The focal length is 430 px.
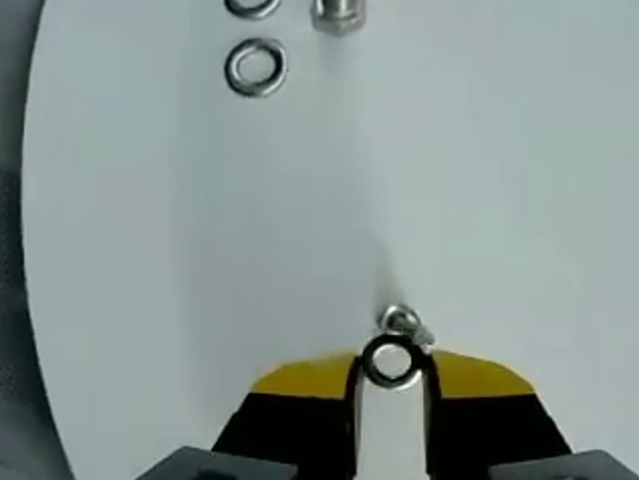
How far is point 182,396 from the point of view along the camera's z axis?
0.210 metres

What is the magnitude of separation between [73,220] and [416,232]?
0.192 m

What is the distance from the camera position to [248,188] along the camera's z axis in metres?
0.217

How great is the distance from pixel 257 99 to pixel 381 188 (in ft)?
0.272

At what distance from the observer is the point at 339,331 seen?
0.211 meters

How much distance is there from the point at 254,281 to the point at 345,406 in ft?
0.435

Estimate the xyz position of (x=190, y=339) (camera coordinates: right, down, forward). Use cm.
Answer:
(-6.8, 5.3, 21.2)

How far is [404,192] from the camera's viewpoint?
21.5 centimetres

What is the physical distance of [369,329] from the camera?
21.1cm

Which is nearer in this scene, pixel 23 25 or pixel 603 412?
pixel 603 412

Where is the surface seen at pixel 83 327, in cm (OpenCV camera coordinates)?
(-13.4, 5.5, 21.3)

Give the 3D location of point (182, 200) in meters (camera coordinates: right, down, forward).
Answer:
(-0.073, -0.019, 0.218)

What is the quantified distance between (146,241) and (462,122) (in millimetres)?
184

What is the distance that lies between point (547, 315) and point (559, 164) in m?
0.088

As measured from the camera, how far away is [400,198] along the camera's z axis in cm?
21.5

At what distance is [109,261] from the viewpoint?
21.6 centimetres

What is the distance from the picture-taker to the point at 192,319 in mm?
213

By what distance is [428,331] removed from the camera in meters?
0.208

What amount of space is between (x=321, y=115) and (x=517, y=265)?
132 millimetres

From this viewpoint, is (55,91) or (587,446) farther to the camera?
(55,91)
